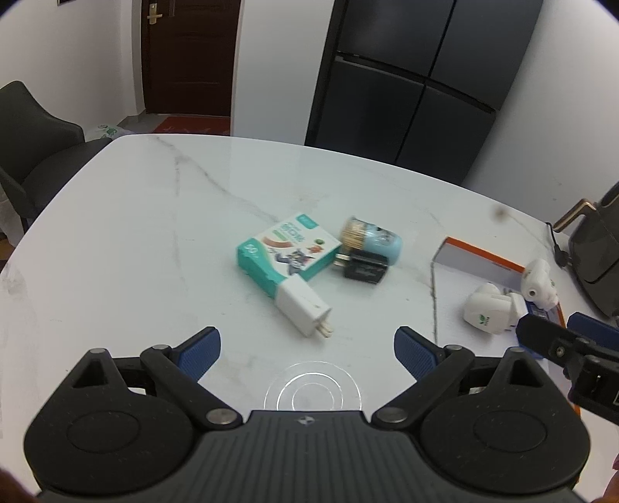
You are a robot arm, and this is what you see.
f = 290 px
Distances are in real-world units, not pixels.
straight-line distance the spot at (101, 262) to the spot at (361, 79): 45.9 in.
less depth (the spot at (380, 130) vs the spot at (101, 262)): The spot at (101, 262).
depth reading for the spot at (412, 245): 15.9 in.
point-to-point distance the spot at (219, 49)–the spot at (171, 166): 71.1 in.
